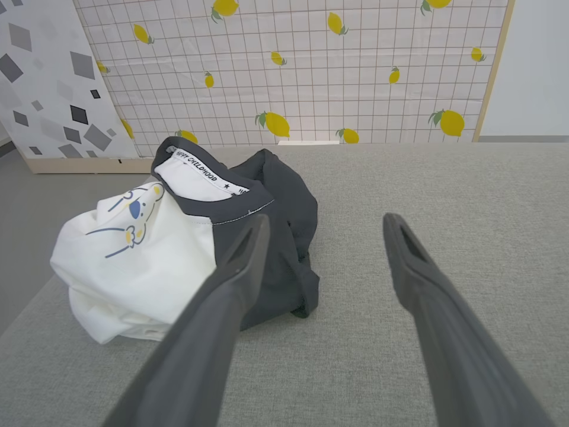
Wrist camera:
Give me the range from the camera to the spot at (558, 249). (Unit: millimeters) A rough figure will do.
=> 244 millimeters
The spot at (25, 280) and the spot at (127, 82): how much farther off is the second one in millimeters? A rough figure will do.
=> 136 millimeters
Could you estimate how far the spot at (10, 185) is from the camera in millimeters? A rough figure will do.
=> 1273 millimeters
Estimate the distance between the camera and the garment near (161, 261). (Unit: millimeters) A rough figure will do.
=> 225 millimeters
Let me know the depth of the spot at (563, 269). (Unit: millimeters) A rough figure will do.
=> 229 millimeters
